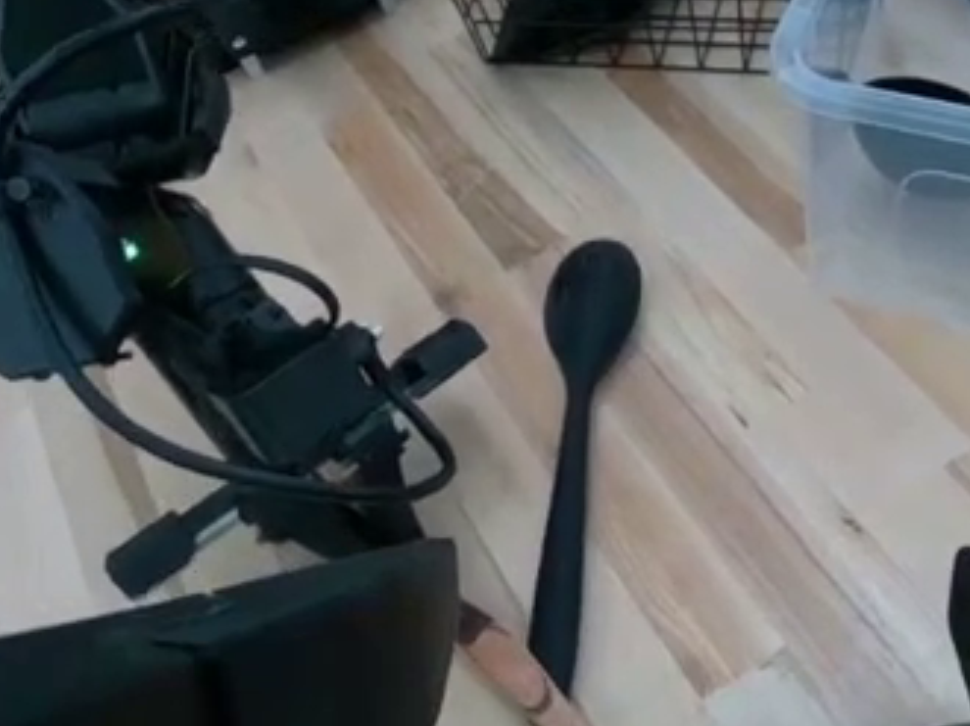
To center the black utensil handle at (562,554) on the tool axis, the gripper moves 3.6 cm to the left and 15.5 cm down.
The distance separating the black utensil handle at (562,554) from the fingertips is 33.6 cm.
